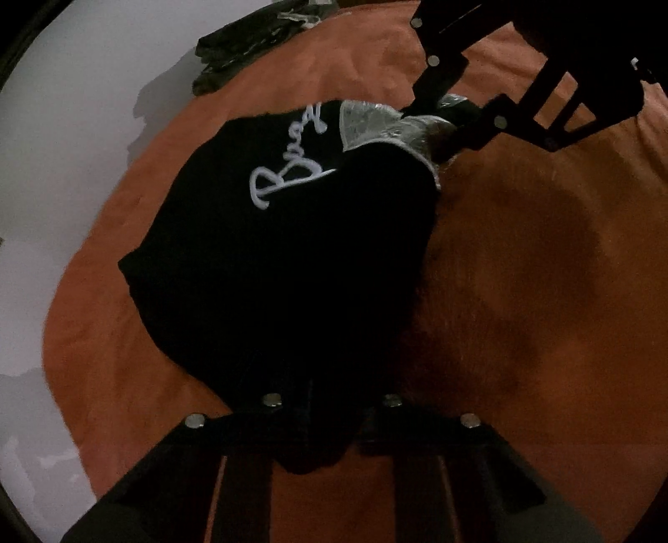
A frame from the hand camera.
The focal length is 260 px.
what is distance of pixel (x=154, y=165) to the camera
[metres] Pixel (x=154, y=165) sits about 0.448 m away.
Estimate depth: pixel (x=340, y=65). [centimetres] Maybe 28.5 cm.
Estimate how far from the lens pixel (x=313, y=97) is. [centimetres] Roughly 27.0 cm.
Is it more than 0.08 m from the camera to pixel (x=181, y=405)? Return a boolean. True
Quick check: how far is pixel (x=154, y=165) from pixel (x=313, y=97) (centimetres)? Just about 43.6 cm.
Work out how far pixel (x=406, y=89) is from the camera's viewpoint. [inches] About 8.5 in from the camera.
